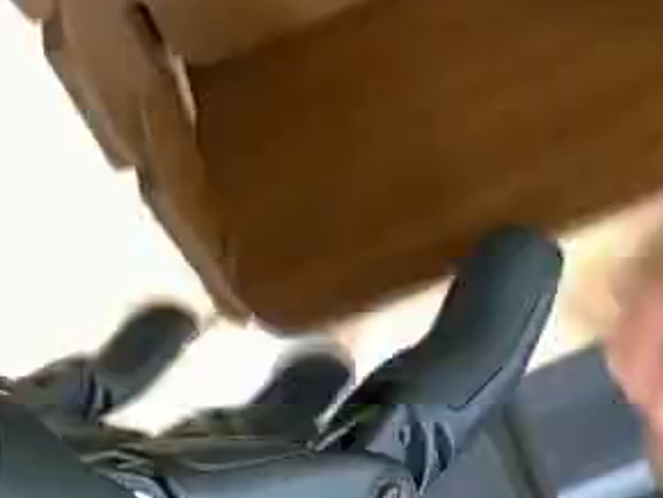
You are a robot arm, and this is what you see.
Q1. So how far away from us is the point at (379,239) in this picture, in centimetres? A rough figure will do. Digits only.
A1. 17

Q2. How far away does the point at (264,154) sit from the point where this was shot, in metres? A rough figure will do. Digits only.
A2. 0.18

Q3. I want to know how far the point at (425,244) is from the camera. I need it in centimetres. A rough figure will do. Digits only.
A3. 16

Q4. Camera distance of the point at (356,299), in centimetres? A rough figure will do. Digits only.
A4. 16

